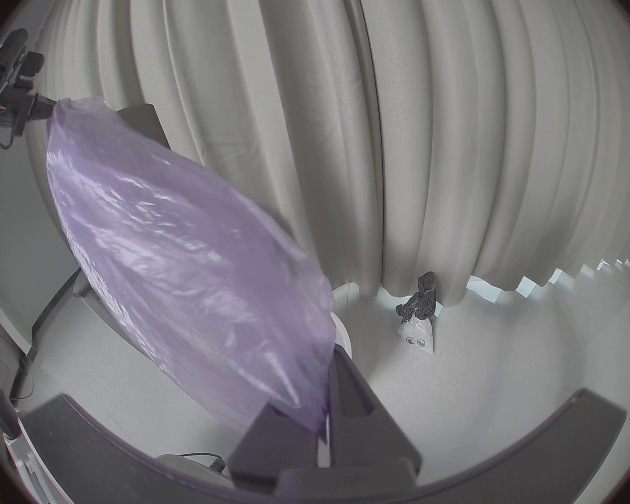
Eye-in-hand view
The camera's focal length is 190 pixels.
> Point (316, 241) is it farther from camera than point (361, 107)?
yes
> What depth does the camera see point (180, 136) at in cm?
around 45.6 cm
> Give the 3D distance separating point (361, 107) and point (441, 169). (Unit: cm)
around 20.7 cm
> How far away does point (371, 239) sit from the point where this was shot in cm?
around 44.3 cm
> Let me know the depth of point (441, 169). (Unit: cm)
around 32.5 cm
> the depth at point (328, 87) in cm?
around 32.2 cm
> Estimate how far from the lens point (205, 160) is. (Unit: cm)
around 40.0 cm
